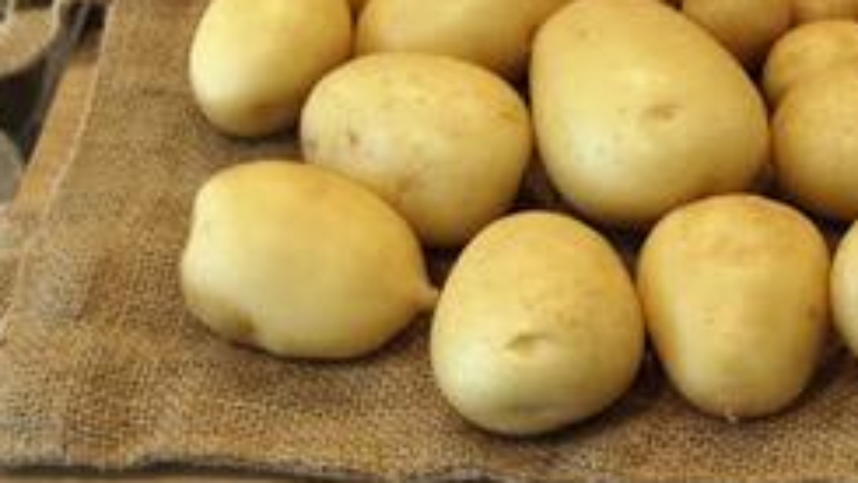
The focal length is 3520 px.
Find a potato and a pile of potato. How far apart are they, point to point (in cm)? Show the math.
Potato: at (299, 264), depth ≈ 95.9 cm
Pile of potato: at (625, 134), depth ≈ 98.0 cm
Difference across the image ≈ 9.5 cm
Depth difference = 98.0 - 95.9 = 2.1 cm
Straight-line distance = √(difference across the image² + depth difference²) = √(9.5² + 2.1²) = 9.7 cm
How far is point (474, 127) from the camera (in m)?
0.993
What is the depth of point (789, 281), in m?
0.942
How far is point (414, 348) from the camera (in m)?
0.975
